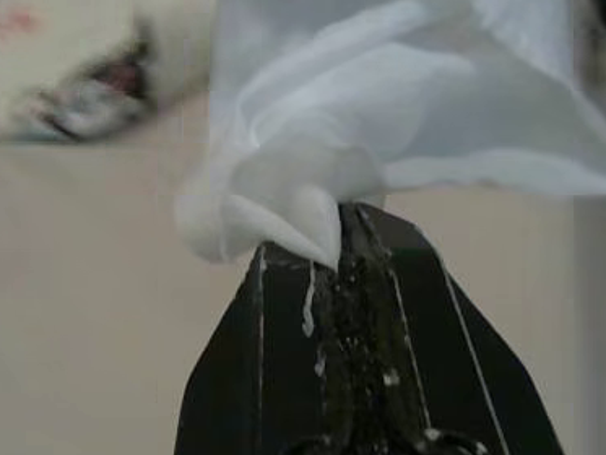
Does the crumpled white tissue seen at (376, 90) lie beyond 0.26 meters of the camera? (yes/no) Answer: No.
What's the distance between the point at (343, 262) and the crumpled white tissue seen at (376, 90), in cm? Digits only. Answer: 3.9
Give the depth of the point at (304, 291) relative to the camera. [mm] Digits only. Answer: 76
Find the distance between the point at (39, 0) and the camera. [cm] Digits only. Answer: 77.8
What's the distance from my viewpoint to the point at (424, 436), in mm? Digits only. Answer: 64
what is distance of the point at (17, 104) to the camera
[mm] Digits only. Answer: 702
